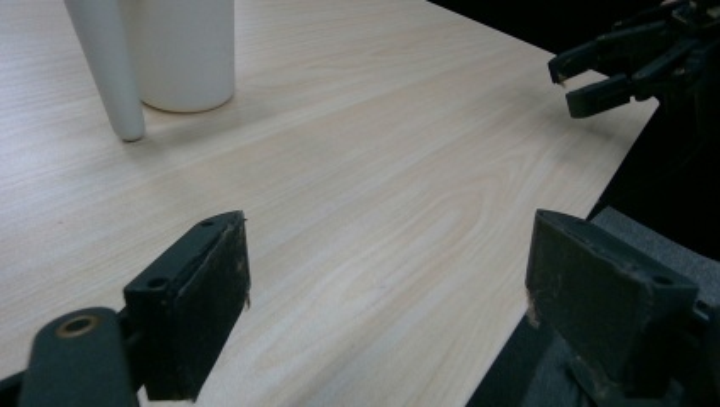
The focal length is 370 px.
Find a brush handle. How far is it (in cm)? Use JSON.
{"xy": [111, 68], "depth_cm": 18.7}
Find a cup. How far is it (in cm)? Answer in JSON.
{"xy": [184, 51], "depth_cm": 22.3}
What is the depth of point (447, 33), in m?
0.50
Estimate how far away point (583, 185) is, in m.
0.28
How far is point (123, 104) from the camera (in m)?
0.20
